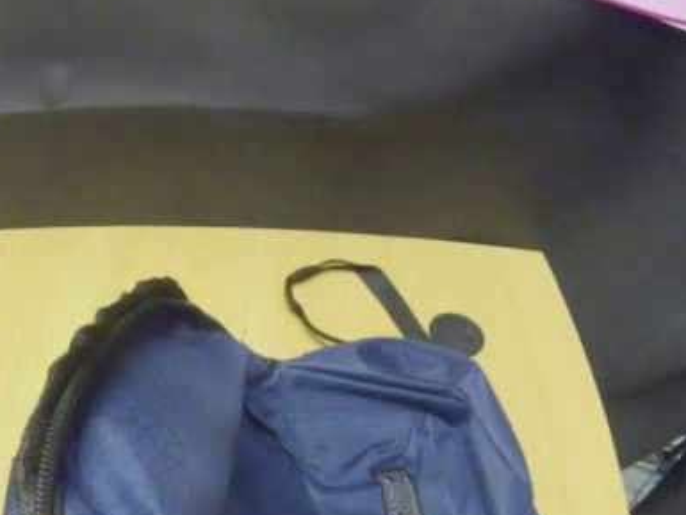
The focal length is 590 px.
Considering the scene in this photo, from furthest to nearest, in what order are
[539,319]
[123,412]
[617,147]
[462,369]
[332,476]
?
[539,319] → [617,147] → [462,369] → [332,476] → [123,412]

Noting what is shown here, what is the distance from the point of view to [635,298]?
2.310ft

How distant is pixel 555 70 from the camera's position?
19.30 inches

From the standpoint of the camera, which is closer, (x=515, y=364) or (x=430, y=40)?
(x=430, y=40)

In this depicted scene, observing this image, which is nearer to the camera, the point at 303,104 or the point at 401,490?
the point at 401,490

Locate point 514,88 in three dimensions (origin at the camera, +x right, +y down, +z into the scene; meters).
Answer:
(0.163, -0.184, 0.511)

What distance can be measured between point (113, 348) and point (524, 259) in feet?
2.07

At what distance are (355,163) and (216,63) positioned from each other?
0.573ft

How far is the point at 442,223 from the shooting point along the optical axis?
67.6 cm

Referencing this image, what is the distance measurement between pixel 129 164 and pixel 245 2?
23.2 centimetres

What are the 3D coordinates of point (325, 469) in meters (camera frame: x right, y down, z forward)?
(-0.009, 0.166, 0.388)

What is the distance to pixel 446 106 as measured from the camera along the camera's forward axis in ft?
1.75

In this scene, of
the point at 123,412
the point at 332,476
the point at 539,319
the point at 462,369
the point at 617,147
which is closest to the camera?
the point at 123,412

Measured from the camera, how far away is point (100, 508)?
11.7cm

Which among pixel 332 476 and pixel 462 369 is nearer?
pixel 332 476

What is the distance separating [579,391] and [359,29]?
42.9cm

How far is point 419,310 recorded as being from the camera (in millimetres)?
608

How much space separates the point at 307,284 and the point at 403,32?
30.7 centimetres

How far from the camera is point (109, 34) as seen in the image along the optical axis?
0.47 meters

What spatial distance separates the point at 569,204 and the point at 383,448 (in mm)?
384

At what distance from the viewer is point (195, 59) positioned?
49.0 centimetres

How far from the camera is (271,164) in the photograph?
590mm

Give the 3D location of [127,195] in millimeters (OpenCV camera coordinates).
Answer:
(-225, -86, 612)
